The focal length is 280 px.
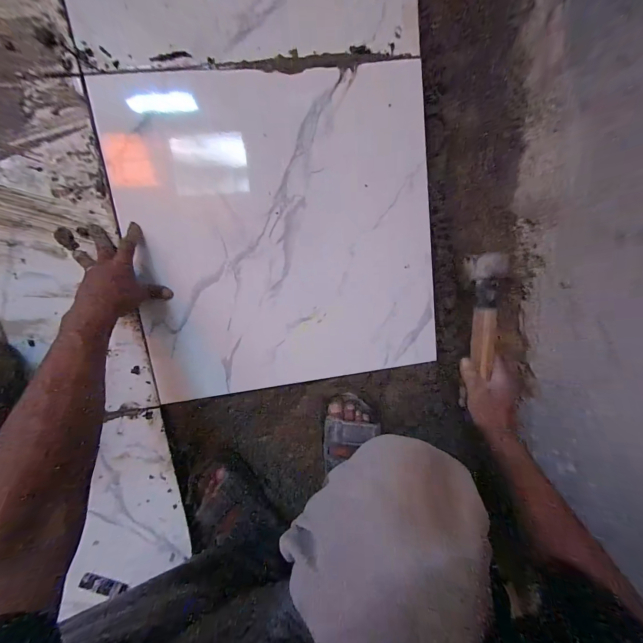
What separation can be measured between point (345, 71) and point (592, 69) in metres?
0.313

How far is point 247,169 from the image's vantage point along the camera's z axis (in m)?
0.431

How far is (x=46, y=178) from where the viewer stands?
0.403 metres

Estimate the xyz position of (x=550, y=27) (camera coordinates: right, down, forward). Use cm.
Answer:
(30.1, -38.6, 36.8)

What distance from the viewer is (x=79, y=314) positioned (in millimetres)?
315

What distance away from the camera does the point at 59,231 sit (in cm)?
41.3

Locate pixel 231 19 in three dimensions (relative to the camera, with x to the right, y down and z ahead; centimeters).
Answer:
(-12.5, -42.1, 39.1)

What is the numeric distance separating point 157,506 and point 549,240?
2.582 feet

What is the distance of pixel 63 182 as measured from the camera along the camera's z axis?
408 mm

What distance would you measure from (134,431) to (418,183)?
64.2cm

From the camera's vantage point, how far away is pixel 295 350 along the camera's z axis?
48.5cm

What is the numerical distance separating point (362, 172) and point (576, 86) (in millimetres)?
280

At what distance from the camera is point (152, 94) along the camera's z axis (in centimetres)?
40.3

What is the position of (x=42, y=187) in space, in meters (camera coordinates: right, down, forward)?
(-0.404, -0.194, 0.406)

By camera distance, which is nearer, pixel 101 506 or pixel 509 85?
pixel 509 85

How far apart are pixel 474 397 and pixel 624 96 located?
1.307ft

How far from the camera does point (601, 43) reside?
0.324m

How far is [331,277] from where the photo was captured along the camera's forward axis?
0.477 metres

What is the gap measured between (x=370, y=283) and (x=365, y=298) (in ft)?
0.091

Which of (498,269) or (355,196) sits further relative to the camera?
(355,196)

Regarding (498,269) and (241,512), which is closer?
(498,269)
